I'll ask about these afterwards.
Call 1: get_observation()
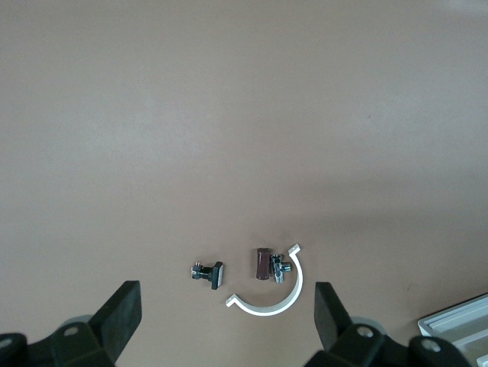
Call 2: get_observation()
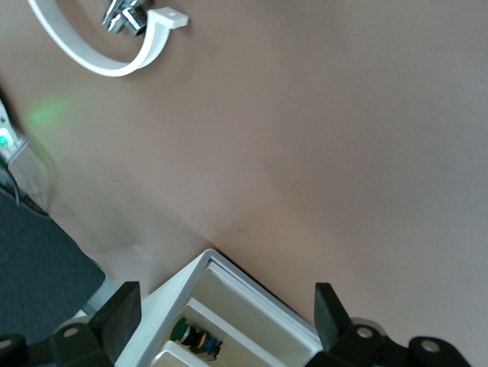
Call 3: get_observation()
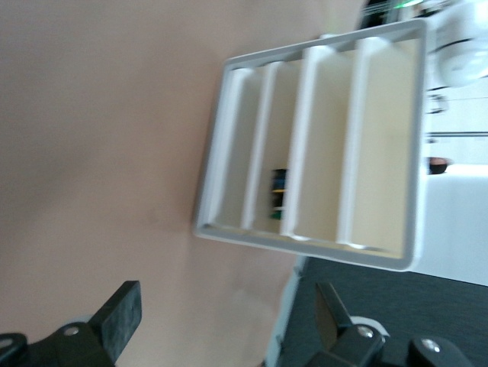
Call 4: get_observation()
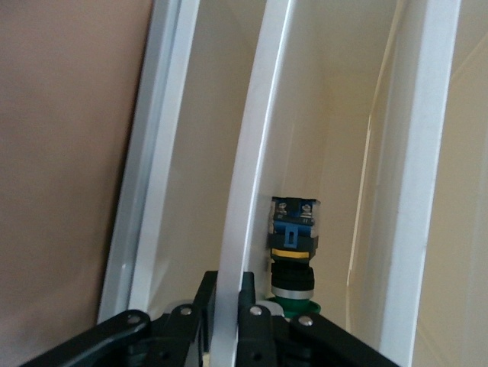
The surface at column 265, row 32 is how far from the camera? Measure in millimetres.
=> Depth: 147 mm.
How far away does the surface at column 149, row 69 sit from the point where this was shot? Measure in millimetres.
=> 172 mm.
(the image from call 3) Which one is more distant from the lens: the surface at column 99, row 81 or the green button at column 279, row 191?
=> The green button at column 279, row 191 is the more distant one.
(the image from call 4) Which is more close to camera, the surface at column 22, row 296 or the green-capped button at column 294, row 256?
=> The surface at column 22, row 296 is nearer.
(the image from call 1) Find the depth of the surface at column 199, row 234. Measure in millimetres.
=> Depth: 631 mm.
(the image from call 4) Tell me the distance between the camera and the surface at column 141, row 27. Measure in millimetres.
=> Roughly 177 mm from the viewpoint.
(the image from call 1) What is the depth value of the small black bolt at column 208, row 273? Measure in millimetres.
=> About 621 mm from the camera.
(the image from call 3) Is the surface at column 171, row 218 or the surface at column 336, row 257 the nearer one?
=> Should be the surface at column 336, row 257.
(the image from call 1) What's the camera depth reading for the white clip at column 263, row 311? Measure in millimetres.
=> Its depth is about 634 mm.
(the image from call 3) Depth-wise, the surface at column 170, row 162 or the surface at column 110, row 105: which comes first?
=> The surface at column 110, row 105, by the look of it.
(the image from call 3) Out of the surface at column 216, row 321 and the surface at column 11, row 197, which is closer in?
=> The surface at column 11, row 197 is in front.
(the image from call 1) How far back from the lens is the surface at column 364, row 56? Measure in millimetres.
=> Roughly 595 mm.
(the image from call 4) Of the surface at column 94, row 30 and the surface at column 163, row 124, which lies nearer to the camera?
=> The surface at column 94, row 30 is nearer.
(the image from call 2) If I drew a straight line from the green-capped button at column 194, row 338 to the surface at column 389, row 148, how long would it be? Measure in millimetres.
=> My estimate is 396 mm.
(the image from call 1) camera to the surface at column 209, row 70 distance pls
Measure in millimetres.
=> It's 595 mm away.
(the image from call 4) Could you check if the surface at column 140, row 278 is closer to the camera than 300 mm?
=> Yes
